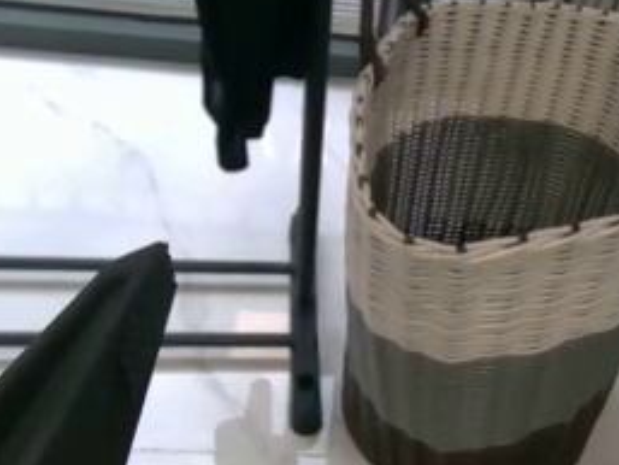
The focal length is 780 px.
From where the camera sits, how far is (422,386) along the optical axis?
29.99 inches

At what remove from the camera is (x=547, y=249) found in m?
0.600

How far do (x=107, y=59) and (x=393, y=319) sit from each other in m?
1.097

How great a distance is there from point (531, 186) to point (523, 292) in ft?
1.555

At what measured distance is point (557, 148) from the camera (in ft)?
3.437

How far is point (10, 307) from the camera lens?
42.67 inches

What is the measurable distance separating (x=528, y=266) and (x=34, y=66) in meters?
1.212

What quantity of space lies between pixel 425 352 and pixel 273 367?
1.329 feet

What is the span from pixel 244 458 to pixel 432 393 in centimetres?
29.2

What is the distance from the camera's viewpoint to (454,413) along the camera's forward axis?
784mm

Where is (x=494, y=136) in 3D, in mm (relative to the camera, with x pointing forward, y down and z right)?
(1031, -128, 248)

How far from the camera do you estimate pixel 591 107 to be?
1.008 m

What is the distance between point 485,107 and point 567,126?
122mm

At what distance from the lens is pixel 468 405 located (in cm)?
77.1

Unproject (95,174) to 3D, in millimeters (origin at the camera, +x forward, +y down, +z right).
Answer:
(1319, -91, -338)

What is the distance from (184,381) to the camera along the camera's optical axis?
102.6cm

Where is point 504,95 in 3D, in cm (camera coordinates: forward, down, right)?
(100.1, -17.7, 25.3)

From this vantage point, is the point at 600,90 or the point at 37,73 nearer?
the point at 600,90

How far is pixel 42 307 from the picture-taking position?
1090 mm
